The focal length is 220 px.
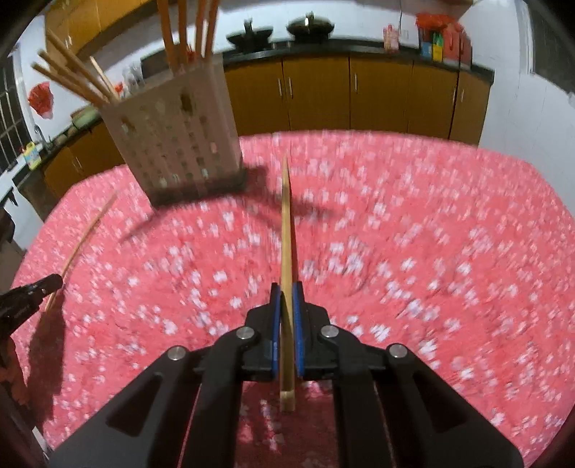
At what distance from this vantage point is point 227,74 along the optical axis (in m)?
0.99

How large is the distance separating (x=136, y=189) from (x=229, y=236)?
0.716ft

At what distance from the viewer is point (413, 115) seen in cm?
114.0

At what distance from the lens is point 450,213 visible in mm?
185

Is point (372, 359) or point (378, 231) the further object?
point (378, 231)

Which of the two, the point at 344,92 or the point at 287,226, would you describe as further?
the point at 344,92

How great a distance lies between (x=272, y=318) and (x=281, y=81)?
1306 millimetres

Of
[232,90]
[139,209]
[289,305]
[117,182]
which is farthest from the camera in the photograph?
[232,90]

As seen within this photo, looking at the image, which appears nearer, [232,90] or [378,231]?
[378,231]

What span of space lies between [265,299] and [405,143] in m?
0.31

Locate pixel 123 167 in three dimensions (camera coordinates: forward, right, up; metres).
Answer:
(0.363, -0.351, 0.143)

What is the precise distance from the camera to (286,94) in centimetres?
110.3

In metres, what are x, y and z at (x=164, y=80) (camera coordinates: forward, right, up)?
(0.133, -0.105, 0.131)

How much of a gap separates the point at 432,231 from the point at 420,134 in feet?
4.92

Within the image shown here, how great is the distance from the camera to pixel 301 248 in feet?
0.58

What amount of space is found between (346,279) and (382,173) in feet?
0.50

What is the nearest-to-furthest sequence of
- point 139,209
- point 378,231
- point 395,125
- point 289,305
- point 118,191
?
point 289,305 < point 378,231 < point 139,209 < point 118,191 < point 395,125

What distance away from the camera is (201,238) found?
0.20m

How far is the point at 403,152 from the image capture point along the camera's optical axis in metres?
0.27

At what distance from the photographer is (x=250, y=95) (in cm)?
109.7

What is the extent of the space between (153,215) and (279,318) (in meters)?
0.22

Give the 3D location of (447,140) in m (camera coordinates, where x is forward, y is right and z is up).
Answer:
(1.229, 1.199, 0.703)

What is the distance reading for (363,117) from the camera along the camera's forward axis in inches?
47.13
